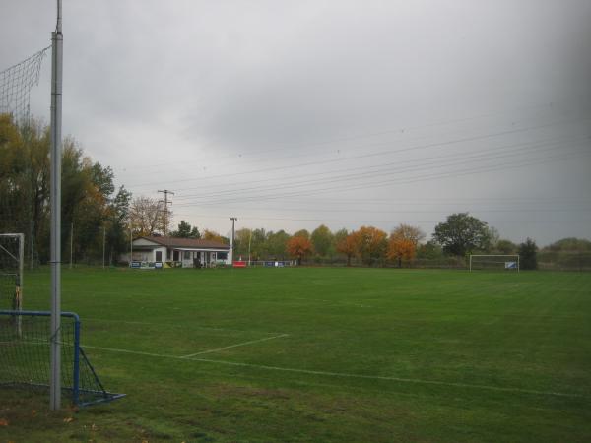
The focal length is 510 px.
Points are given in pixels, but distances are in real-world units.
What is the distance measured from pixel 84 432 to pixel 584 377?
26.7 ft

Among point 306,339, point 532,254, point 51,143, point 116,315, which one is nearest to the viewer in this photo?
point 51,143

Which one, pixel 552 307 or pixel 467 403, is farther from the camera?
pixel 552 307

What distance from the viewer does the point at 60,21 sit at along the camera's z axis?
7023 millimetres

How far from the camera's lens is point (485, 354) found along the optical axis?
1104 centimetres

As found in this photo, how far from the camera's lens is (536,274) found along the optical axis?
5594 centimetres

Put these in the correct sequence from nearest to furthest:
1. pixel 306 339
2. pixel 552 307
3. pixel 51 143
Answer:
pixel 51 143 < pixel 306 339 < pixel 552 307

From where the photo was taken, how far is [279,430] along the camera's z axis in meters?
6.13

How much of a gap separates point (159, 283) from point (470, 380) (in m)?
29.5

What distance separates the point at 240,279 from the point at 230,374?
33.6m

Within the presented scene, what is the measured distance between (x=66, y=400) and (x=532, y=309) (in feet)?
58.7

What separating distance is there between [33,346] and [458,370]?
360 inches

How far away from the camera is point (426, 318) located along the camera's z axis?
1714cm

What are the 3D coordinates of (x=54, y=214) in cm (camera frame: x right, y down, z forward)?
(-317, -10, 677)

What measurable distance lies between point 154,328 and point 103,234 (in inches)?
2083

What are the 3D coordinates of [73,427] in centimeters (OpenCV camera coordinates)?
(-265, 246, 612)

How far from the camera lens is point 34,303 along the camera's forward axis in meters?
20.1

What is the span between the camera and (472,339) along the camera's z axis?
1308 cm

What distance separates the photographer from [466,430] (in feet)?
20.3

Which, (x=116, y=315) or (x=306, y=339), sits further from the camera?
(x=116, y=315)

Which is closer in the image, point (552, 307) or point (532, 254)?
point (552, 307)

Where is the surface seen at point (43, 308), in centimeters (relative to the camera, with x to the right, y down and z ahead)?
(-905, 313, 1847)

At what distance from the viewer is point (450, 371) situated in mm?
9391
